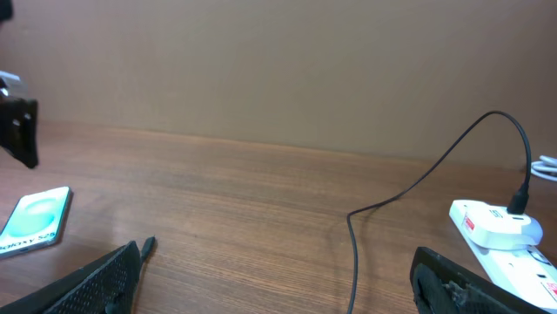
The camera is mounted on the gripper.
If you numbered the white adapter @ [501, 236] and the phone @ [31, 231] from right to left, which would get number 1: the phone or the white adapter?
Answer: The white adapter.
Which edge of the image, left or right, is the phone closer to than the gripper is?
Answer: Left.
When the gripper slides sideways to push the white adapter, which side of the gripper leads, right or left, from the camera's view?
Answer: Right.
